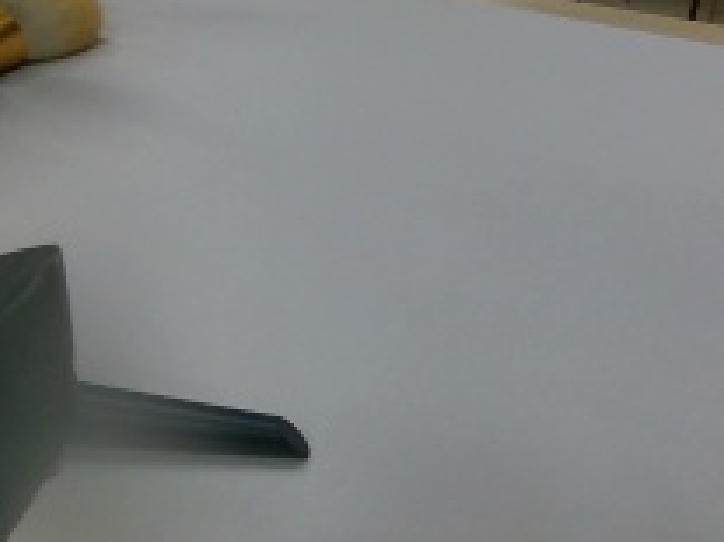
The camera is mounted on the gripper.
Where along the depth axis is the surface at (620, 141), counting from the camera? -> Its depth is about 12.4 inches.
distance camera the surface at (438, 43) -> 16.0 inches, roughly.
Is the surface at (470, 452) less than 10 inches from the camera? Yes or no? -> yes
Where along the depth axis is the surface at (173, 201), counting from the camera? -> 11.0 inches, roughly.
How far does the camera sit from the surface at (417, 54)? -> Approximately 15.7 inches.
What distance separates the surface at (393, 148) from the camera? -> Somewhere near 12.2 inches.
